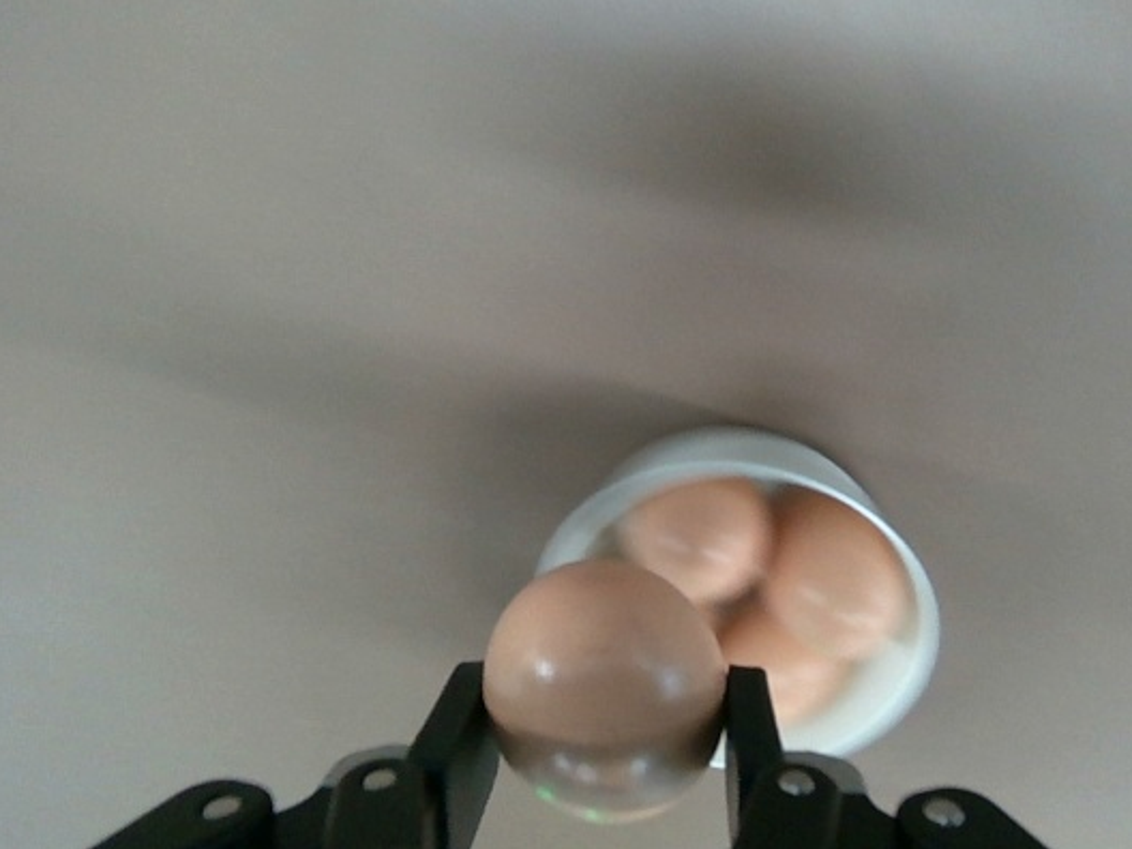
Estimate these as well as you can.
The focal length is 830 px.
- With the gripper opened to 2 centimeters, will the brown egg seen at 605,669 fit between the fingers?
- No
- What depth does the camera see the brown egg seen at 605,669 at, in cm? A rough figure will do.
- 13 centimeters
